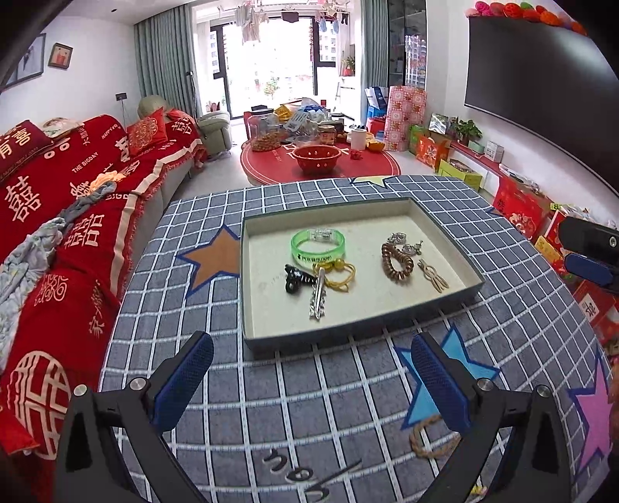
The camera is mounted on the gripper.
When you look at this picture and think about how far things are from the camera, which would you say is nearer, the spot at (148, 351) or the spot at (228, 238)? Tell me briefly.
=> Looks like the spot at (148, 351).
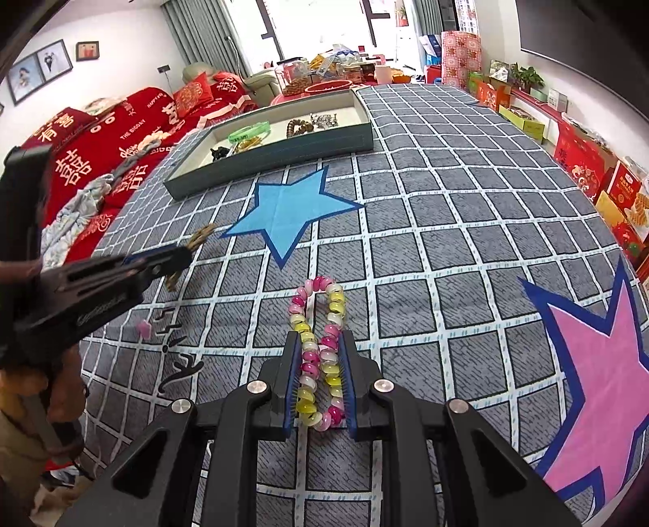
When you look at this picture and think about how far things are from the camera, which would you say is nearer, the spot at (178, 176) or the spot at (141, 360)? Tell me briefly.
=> Looks like the spot at (141, 360).
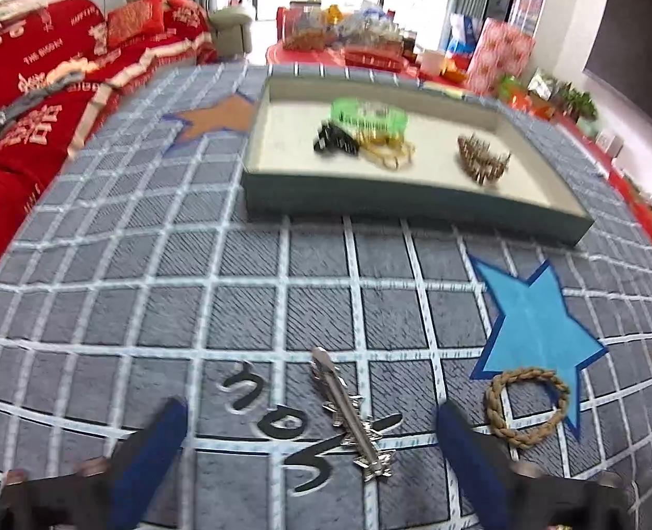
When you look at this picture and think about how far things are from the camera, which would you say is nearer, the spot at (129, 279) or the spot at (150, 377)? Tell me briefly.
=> Looks like the spot at (150, 377).
